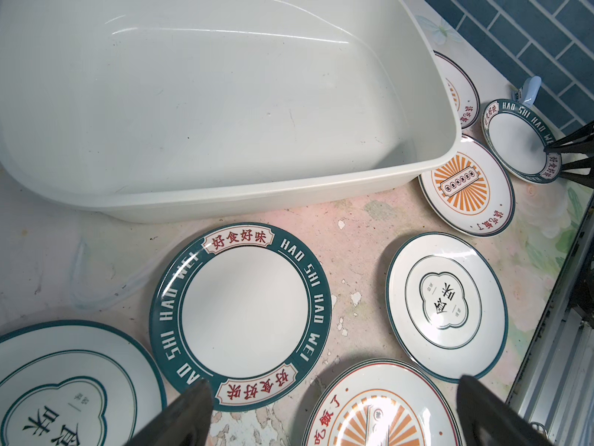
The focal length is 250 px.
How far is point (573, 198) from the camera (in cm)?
48.8
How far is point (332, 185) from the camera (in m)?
0.252
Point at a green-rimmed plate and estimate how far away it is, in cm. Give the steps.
Location: (240, 313)
Endpoints: (162, 277), (320, 354)
Size in pixels = √((320 − 162)² + (354 − 277)²) = 176 px
Real size ≈ 18.0 cm
Distance from the camera = focal length × real size ÷ size in pixels = 250 × 18.0 ÷ 176 = 25.6 cm
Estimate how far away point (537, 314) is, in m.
0.382
